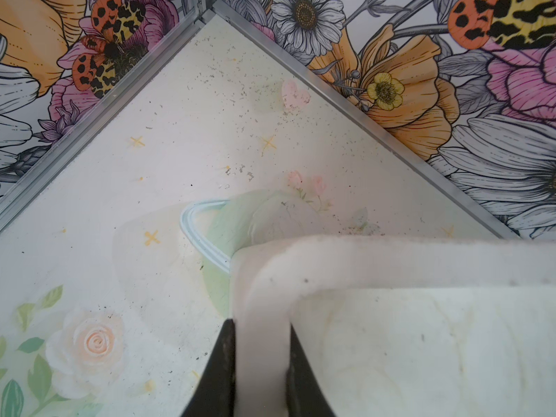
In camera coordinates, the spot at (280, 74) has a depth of 0.387 meters.
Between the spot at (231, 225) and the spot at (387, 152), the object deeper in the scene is the spot at (387, 152).
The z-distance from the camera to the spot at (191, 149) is 0.338 meters.
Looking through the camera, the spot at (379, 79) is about 0.362 meters away.
